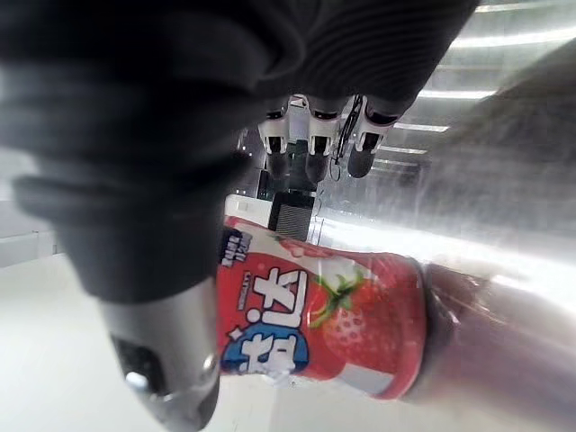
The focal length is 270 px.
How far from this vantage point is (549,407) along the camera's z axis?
0.122 m

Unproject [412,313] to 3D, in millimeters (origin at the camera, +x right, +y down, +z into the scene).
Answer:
(57, 37, 118)

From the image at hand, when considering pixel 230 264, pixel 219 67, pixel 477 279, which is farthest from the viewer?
pixel 477 279

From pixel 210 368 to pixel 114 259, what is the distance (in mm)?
42

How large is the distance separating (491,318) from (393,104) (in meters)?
0.114

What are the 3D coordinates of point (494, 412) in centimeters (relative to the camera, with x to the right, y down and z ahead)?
(10.4, 9.1, 13.2)

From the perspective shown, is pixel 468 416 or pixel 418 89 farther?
pixel 468 416

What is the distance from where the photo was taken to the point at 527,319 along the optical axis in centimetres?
13.0

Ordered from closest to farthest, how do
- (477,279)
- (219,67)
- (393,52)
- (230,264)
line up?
(219,67)
(393,52)
(230,264)
(477,279)

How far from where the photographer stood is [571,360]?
0.390ft

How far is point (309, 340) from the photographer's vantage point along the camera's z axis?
111 mm

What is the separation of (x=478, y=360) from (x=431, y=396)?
3.0 centimetres

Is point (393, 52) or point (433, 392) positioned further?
point (433, 392)

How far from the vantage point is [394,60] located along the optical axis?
75 millimetres

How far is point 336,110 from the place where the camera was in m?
0.128

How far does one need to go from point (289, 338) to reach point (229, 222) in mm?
53

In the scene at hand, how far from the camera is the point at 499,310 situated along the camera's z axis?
0.135m

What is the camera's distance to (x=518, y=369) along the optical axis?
0.128 m

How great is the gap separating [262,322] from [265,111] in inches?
3.04

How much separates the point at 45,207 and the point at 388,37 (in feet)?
0.277

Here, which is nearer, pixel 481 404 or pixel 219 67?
pixel 219 67

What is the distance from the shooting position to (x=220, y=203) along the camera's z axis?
0.062 meters

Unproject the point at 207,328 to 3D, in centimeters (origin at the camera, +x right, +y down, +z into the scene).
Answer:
(-2.0, 2.8, 7.4)
